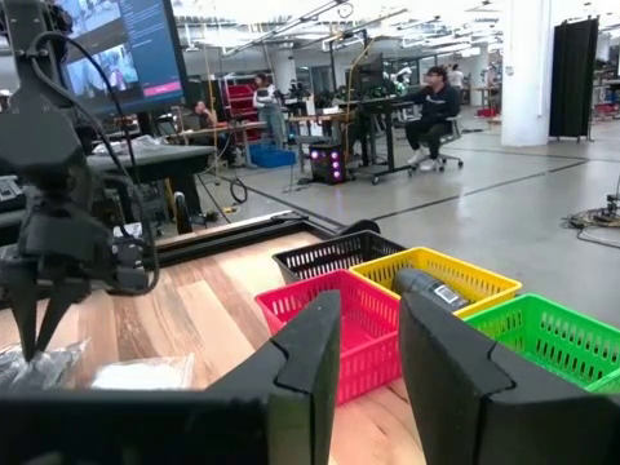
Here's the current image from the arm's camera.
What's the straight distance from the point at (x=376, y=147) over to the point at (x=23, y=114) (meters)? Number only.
4.94
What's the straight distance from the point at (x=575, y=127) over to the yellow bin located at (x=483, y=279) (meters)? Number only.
5.24
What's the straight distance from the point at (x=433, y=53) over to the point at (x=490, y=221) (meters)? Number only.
2.89
